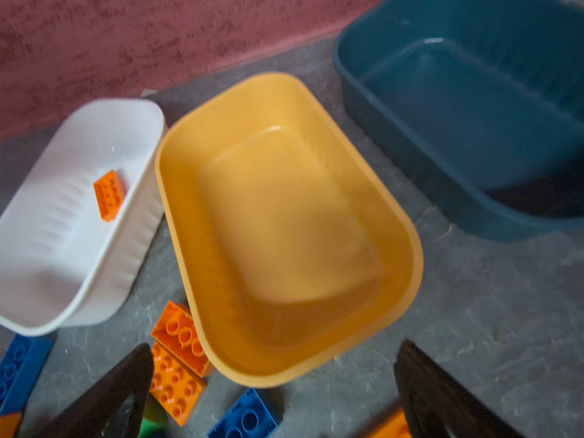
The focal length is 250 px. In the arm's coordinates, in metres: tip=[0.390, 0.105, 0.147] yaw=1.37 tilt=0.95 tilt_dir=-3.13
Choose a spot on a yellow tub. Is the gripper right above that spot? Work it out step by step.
Yellow tub: pixel (298, 243)
Going straight down, the gripper lands at: (300, 354)
Offset right in the image ≈ -0.007 m
Offset up in the image ≈ 0.089 m
Image right, in the arm's axes = (cos(yaw), sin(yaw)) = (cos(1.37), sin(1.37)) = (0.199, 0.980)
Image up, in the arm's axes = (-sin(yaw), cos(yaw)) = (-0.980, 0.199)
Move = offset right × image right + offset up × image up = -0.007 × (0.199, 0.980) + 0.089 × (-0.980, 0.199) = (-0.089, 0.011) m
New position = tip + move = (0.390, 0.105) + (-0.089, 0.011) = (0.301, 0.116) m
Length of the move = √((-0.089)² + 0.011²) = 0.090 m
Lined up (within 0.02 m)? 0.090 ≥ 0.02, so no
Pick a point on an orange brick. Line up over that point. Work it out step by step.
Orange brick: pixel (177, 386)
Going straight down, the gripper lands at: (300, 354)
Offset right in the image ≈ -0.121 m
Offset up in the image ≈ -0.024 m
Image right, in the arm's axes = (cos(yaw), sin(yaw)) = (cos(1.37), sin(1.37)) = (0.199, 0.980)
Image up, in the arm's axes = (-sin(yaw), cos(yaw)) = (-0.980, 0.199)
Move = offset right × image right + offset up × image up = -0.121 × (0.199, 0.980) + (-0.024) × (-0.980, 0.199) = (-0.001, -0.123) m
New position = tip + move = (0.390, 0.105) + (-0.001, -0.123) = (0.389, -0.018) m
Length of the move = √((-0.001)² + (-0.123)²) = 0.123 m
Lined up already (within 0.02 m)? 0.123 ≥ 0.02, so no
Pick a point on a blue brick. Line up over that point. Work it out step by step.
Blue brick: pixel (3, 400)
Going straight down, the gripper lands at: (300, 354)
Offset right in the image ≈ -0.307 m
Offset up in the image ≈ -0.038 m
Image right, in the arm's axes = (cos(yaw), sin(yaw)) = (cos(1.37), sin(1.37)) = (0.199, 0.980)
Image up, in the arm's axes = (-sin(yaw), cos(yaw)) = (-0.980, 0.199)
Move = offset right × image right + offset up × image up = -0.307 × (0.199, 0.980) + (-0.038) × (-0.980, 0.199) = (-0.024, -0.308) m
New position = tip + move = (0.390, 0.105) + (-0.024, -0.308) = (0.366, -0.203) m
Length of the move = √((-0.024)² + (-0.308)²) = 0.309 m
Lined up already (within 0.02 m)? 0.309 ≥ 0.02, so no
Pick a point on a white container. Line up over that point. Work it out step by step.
White container: pixel (58, 262)
Going straight down, the gripper lands at: (300, 354)
Offset right in the image ≈ -0.314 m
Offset up in the image ≈ 0.096 m
Image right, in the arm's axes = (cos(yaw), sin(yaw)) = (cos(1.37), sin(1.37)) = (0.199, 0.980)
Image up, in the arm's axes = (-sin(yaw), cos(yaw)) = (-0.980, 0.199)
Move = offset right × image right + offset up × image up = -0.314 × (0.199, 0.980) + 0.096 × (-0.980, 0.199) = (-0.157, -0.289) m
New position = tip + move = (0.390, 0.105) + (-0.157, -0.289) = (0.233, -0.184) m
Length of the move = √((-0.157)² + (-0.289)²) = 0.329 m
Lined up already (within 0.02 m)? 0.329 ≥ 0.02, so no
